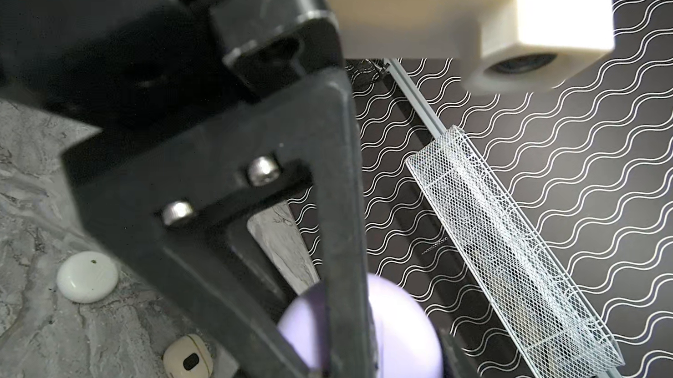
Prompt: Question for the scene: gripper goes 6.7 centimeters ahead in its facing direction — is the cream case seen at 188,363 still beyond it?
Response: Yes.

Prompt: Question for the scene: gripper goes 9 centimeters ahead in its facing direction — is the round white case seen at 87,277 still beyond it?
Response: Yes.

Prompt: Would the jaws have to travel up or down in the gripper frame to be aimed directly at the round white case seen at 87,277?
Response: Down.

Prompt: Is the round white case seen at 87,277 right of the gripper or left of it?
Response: Left.

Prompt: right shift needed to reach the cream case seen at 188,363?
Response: No.

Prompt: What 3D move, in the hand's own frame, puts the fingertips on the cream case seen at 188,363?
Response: 17.5 centimeters to the left, 22.8 centimeters down, 15.1 centimeters forward.

